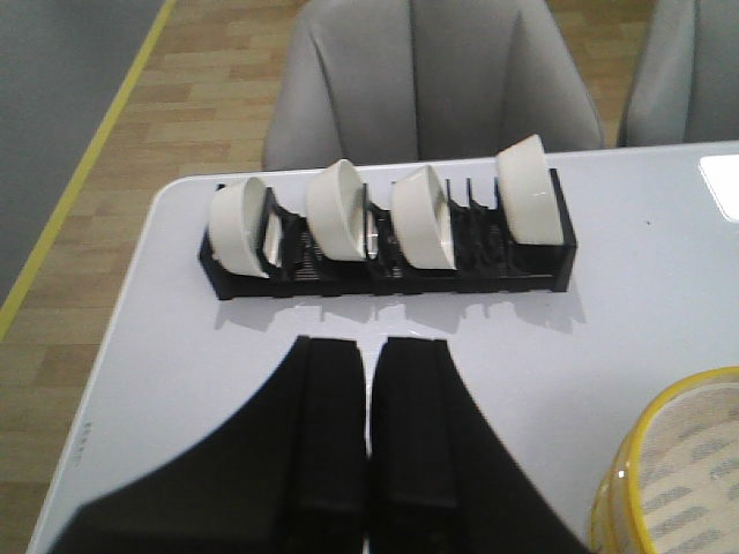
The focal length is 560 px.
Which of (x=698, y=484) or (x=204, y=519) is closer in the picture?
(x=204, y=519)

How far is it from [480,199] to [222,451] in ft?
2.193

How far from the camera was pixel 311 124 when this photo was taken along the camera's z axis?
0.810 meters

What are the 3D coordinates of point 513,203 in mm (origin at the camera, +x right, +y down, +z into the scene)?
(141, -47, 558)

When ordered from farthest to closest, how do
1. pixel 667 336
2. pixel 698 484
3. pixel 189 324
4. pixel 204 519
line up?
pixel 189 324, pixel 667 336, pixel 698 484, pixel 204 519

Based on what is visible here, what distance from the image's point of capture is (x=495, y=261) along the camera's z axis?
63.4 centimetres

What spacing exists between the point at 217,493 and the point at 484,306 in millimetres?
577

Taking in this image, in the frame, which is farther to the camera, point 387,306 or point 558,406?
point 387,306

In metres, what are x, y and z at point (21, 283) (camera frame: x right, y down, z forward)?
(-1.065, 0.097, 1.742)

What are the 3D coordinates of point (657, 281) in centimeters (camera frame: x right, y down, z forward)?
(31.4, 3.2, 62.5)

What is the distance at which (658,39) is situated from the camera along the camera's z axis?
789 mm

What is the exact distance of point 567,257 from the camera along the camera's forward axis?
589 mm

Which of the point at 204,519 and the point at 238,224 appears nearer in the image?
the point at 204,519

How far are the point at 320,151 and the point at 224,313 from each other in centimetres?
30.1

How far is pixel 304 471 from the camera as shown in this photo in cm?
7.7

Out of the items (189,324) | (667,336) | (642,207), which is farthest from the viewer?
(642,207)

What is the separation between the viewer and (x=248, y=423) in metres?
0.083

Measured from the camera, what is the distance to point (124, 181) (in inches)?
80.19

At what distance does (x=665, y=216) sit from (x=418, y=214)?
0.323 meters

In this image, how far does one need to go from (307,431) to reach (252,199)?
571mm

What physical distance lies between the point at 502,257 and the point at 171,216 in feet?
1.428

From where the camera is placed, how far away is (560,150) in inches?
32.46

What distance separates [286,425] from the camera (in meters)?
0.083
